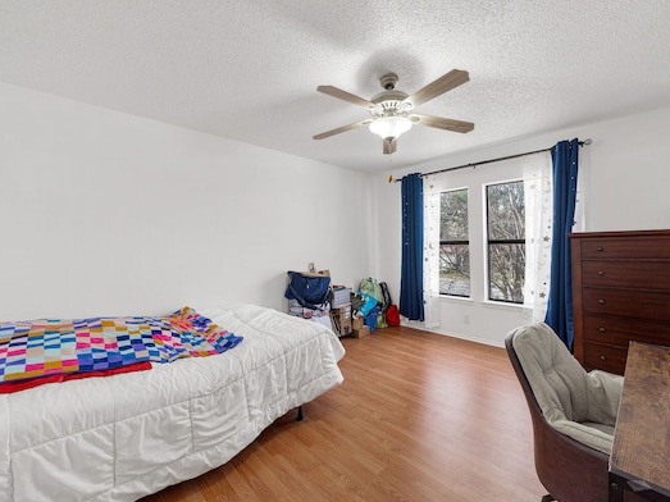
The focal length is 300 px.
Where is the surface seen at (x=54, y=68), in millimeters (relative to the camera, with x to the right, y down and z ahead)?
(-1781, -1170, 2025)

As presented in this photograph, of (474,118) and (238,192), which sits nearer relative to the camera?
(474,118)

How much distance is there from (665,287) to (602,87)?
1.54 meters

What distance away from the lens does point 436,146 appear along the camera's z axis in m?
3.58

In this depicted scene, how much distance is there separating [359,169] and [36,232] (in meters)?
3.67

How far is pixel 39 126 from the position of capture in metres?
2.33

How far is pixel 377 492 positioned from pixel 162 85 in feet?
9.52

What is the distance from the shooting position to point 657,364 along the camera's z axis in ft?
4.28

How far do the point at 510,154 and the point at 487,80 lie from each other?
1.72 metres

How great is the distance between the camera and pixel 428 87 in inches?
66.1

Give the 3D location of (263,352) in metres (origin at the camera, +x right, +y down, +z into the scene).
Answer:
(-0.47, 0.67, 2.07)

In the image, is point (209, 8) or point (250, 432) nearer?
point (209, 8)

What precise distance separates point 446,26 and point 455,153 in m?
2.55

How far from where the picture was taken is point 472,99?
234cm

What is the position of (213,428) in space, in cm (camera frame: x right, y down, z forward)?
(-67, 98, 176)

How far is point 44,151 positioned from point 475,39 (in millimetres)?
3049

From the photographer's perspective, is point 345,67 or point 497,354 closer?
point 345,67

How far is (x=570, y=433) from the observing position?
104 centimetres

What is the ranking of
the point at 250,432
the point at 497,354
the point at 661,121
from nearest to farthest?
the point at 250,432 < the point at 661,121 < the point at 497,354

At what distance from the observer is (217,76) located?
2.07m

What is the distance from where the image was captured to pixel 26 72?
2.08 m

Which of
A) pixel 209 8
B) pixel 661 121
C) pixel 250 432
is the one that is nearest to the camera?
pixel 209 8

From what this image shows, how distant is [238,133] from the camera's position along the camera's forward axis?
10.3 ft
